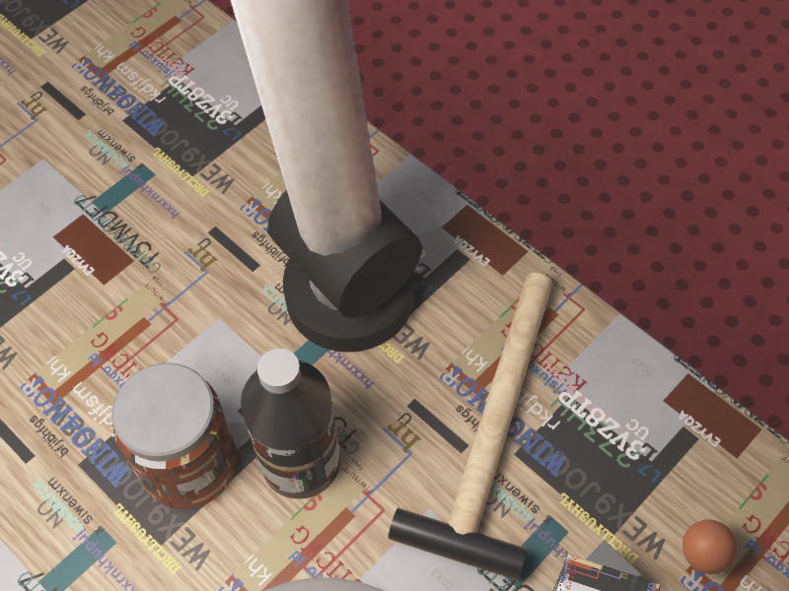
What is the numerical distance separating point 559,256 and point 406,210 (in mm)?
935

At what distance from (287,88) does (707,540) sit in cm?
48.1

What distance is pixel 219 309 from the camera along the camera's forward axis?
1029 millimetres

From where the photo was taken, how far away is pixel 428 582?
901mm

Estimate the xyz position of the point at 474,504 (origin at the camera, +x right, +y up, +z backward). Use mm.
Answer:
(66, -171, -908)

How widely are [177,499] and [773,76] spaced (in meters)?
1.67

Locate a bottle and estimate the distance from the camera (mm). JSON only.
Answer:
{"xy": [291, 425], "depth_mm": 820}

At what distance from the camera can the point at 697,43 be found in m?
2.21

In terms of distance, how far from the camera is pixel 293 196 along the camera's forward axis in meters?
0.84

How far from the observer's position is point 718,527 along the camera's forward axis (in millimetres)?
879

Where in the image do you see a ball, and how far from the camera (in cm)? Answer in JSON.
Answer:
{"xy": [709, 547], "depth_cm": 87.1}

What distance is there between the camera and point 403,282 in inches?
38.05

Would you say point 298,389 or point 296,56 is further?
point 298,389

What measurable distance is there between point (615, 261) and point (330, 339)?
3.560 feet

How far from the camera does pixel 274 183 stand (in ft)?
3.61

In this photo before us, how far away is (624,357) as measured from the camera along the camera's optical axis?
99.9cm

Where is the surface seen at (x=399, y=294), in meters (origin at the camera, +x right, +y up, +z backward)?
(0.005, 0.001, -0.995)

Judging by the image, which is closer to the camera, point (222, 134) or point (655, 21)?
point (222, 134)

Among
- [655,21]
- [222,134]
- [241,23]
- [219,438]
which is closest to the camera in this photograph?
[241,23]
